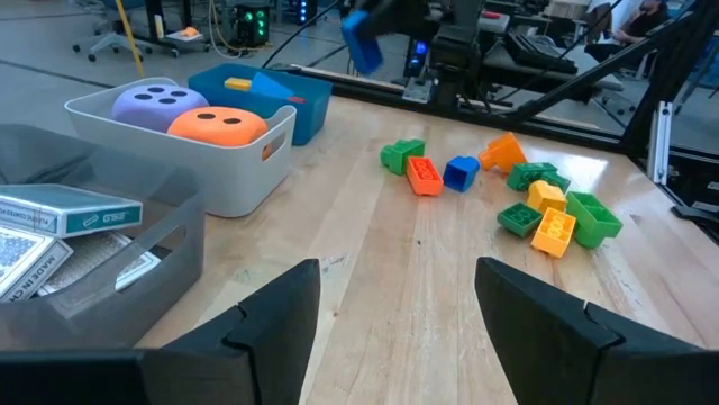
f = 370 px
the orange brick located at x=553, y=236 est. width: 3.4 centimetres
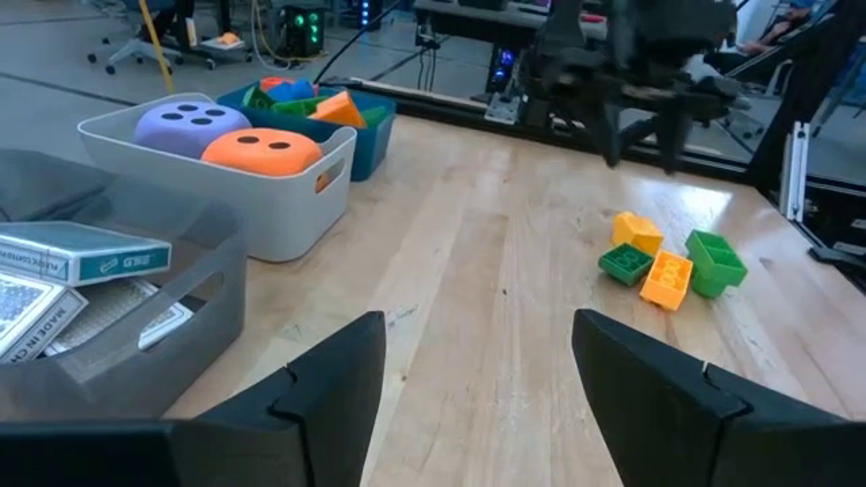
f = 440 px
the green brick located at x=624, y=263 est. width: 3.8 centimetres
